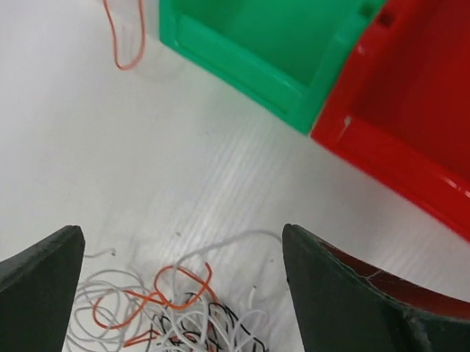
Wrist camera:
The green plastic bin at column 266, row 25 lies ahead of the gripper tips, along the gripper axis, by 17.3 cm.
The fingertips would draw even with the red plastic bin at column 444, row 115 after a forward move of 9.3 cm.
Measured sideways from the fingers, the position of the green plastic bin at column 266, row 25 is 5.8 cm to the right.
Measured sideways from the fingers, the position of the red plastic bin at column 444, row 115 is 15.3 cm to the right.
